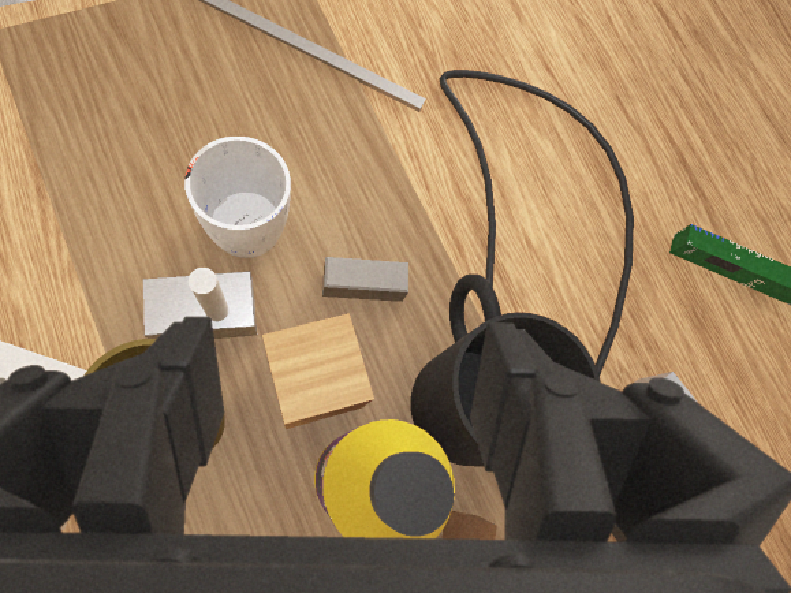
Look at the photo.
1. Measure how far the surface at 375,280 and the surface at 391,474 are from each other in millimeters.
182 mm
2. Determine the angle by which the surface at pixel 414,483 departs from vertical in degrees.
90 degrees
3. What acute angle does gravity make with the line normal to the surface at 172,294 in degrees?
0 degrees
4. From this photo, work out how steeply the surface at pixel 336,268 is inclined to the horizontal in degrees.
0 degrees
